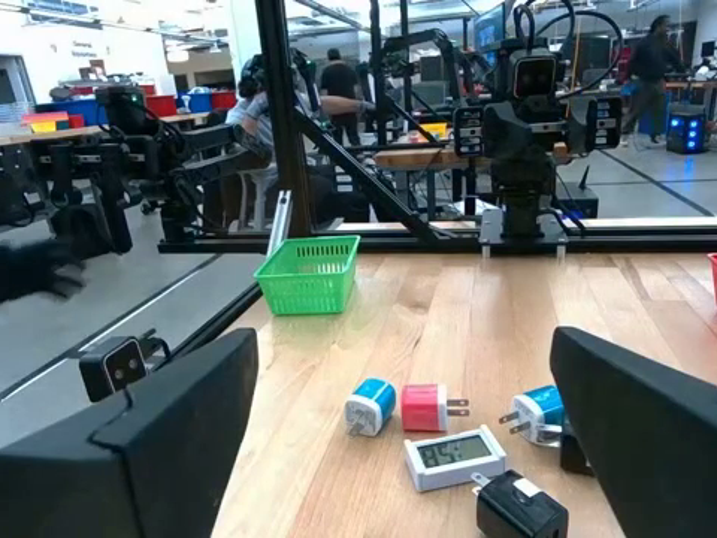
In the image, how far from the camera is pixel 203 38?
190.42 inches

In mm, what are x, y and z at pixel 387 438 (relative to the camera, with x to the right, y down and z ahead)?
(22, 129, 371)

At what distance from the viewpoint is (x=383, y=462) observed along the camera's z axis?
13.69 inches

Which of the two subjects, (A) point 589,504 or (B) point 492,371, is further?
(B) point 492,371

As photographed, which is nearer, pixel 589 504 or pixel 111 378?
pixel 589 504

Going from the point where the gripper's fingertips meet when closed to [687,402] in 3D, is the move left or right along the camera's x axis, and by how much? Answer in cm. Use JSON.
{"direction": "right", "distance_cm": 3.5}

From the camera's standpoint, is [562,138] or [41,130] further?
[41,130]

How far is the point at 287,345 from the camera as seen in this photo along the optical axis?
1.712ft

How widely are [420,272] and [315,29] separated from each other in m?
4.546

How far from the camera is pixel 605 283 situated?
597 mm

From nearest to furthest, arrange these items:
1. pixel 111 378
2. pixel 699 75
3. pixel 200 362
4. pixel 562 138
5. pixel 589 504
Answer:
pixel 200 362 < pixel 589 504 < pixel 111 378 < pixel 562 138 < pixel 699 75

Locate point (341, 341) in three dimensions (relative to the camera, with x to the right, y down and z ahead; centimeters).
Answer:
(-1.8, 7.7, 52.1)

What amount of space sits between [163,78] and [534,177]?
508.4cm

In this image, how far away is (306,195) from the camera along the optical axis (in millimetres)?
793

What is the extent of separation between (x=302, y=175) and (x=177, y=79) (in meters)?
4.812

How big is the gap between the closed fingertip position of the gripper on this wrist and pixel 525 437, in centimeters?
29.2

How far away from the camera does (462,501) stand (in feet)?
1.012

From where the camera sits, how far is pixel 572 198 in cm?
240.8

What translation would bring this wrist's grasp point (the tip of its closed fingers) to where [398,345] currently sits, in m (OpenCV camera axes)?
(0.029, 0.061, 0.390)

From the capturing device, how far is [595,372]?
0.289 feet

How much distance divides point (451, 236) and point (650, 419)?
69.4cm

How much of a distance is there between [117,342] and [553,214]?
25.12 inches

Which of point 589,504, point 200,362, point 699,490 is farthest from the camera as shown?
point 589,504

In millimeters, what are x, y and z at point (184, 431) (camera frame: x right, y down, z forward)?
(-26, 25, 74)

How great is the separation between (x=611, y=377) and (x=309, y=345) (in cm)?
44.9

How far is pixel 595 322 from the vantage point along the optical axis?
1.663 feet

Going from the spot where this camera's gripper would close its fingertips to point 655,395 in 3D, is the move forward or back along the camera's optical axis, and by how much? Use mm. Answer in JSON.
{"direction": "back", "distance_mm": 36}
